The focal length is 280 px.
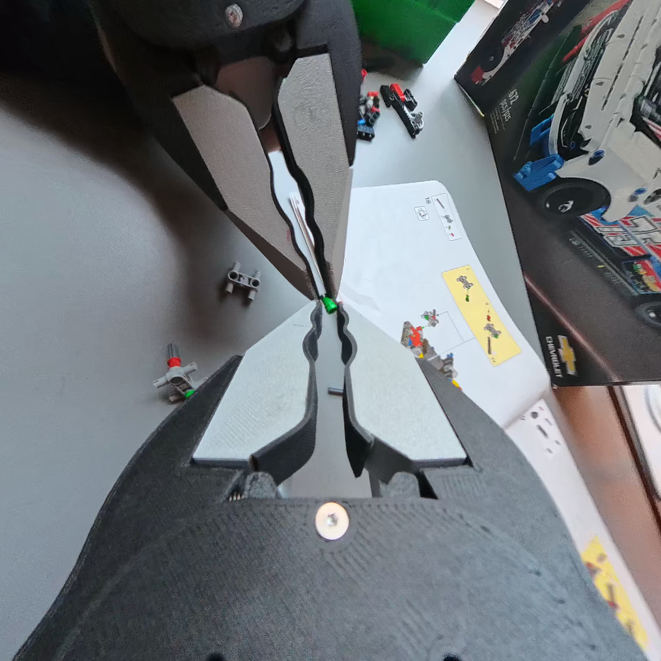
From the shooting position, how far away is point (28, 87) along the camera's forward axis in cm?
18.5

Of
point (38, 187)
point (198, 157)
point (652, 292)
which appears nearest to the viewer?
point (198, 157)

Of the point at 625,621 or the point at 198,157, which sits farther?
the point at 625,621

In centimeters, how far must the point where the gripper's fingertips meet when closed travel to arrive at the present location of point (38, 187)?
19.9

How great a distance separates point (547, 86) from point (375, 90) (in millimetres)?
200

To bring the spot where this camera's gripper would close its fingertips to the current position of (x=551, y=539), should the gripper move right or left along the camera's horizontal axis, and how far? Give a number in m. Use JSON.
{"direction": "right", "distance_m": 0.041}

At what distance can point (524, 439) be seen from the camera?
270 mm

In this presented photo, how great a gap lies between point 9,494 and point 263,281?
17.9cm

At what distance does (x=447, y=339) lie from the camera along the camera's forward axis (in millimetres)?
263

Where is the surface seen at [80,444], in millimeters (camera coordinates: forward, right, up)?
(153, -138, -63)

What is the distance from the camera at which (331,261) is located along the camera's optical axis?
0.14m

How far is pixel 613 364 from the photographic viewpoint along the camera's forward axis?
0.27 metres

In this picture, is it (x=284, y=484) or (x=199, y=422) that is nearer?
(x=199, y=422)

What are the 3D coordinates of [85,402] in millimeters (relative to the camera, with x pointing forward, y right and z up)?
(158, -140, -41)

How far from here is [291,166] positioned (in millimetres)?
125

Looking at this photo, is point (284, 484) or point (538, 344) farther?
point (538, 344)

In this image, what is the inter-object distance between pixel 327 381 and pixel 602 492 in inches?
13.34

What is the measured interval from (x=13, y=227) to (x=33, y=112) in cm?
8.5

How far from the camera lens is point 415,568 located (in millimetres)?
44

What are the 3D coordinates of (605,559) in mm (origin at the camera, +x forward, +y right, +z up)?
(272, 270, -225)

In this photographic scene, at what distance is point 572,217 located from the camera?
0.982 ft

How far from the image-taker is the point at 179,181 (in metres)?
0.21

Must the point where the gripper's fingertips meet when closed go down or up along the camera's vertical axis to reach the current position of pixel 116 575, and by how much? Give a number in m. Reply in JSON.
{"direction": "down", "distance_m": 0.053}

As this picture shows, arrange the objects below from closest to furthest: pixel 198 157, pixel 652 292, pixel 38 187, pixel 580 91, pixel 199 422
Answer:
pixel 199 422, pixel 198 157, pixel 38 187, pixel 652 292, pixel 580 91

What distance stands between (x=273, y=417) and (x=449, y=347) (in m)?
0.23

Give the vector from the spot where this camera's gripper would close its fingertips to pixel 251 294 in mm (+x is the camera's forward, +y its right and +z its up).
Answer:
(51, -57, 13)

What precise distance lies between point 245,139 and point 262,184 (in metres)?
0.02
